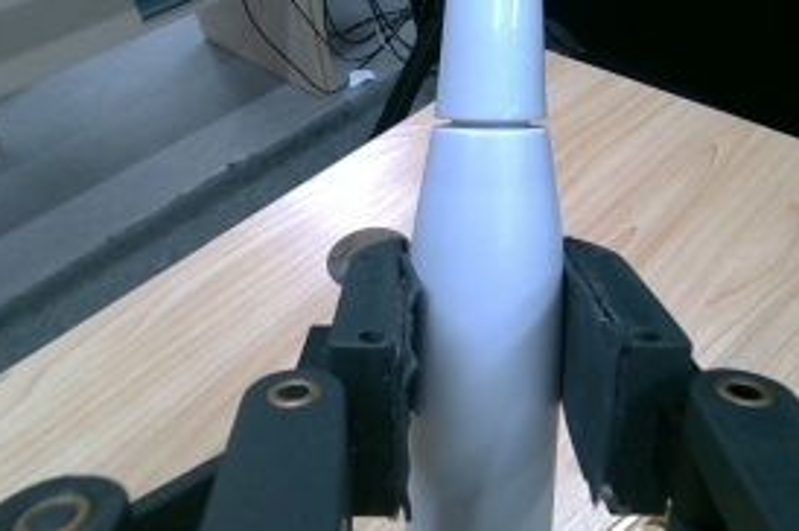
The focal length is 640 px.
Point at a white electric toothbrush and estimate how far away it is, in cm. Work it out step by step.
Pixel: (488, 231)
Edge pixels: (412, 255), (561, 258)
Apparent size = sqrt((561 - 412)**2 + (258 - 255)**2) = 149 px
Real size ~ 2.2 cm
Depth = focal length * real size / apparent size = 640 * 2.2 / 149 = 9.4 cm
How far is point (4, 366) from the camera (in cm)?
110.1
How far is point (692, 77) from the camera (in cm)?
119.5
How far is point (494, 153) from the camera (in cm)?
9.0
